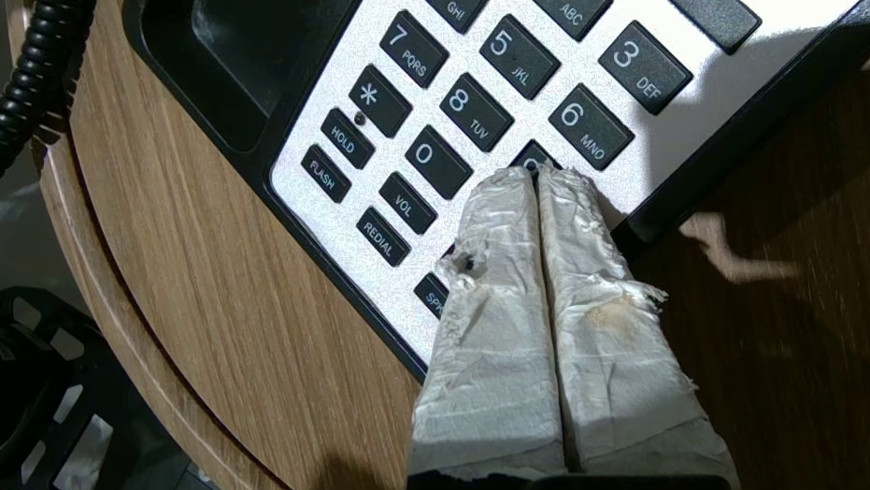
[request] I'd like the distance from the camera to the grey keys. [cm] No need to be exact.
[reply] Roughly 12 centimeters from the viewpoint.
